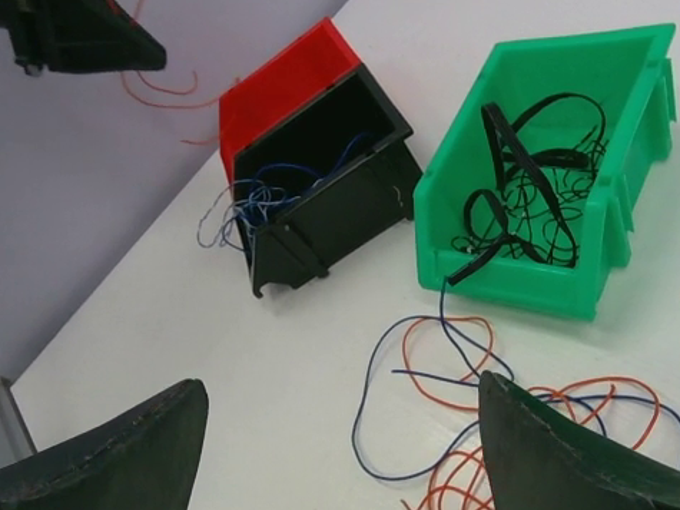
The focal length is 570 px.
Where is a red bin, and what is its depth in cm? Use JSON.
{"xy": [285, 90], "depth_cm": 58.2}
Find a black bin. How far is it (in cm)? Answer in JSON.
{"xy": [328, 184], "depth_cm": 41.7}
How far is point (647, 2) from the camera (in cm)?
46.5
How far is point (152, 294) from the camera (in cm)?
60.2
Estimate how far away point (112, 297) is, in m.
0.641
